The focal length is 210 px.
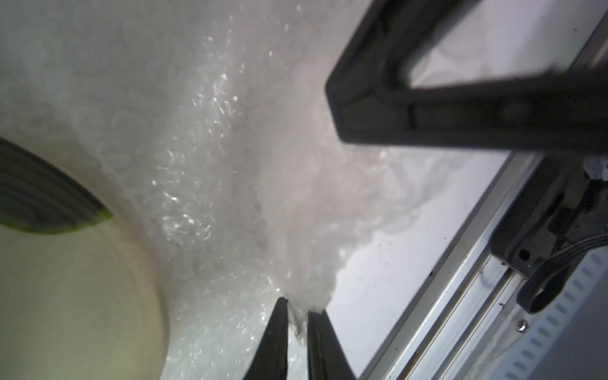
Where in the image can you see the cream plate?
(82, 296)

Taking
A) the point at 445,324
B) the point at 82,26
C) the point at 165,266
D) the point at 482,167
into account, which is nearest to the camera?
the point at 82,26

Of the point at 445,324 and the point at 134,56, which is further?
the point at 445,324

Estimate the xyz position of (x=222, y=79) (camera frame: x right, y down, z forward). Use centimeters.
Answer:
(-3.5, -4.5, 9.4)

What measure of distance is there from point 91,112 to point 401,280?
7.07 inches

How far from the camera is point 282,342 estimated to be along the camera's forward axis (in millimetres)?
70

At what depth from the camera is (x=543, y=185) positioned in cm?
13.4

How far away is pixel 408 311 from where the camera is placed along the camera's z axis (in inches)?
5.68

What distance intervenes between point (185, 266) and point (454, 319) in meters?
0.183

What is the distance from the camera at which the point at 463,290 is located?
0.489 feet

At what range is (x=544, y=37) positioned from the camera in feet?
0.392

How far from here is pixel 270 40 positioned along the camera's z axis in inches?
3.71

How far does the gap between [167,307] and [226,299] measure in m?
0.029

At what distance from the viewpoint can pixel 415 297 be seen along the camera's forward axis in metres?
0.143

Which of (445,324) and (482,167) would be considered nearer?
(482,167)

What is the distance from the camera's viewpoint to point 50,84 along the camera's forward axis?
0.083m

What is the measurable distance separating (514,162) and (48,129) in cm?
24.2

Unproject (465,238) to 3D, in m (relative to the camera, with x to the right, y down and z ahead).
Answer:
(0.108, 0.032, 0.140)
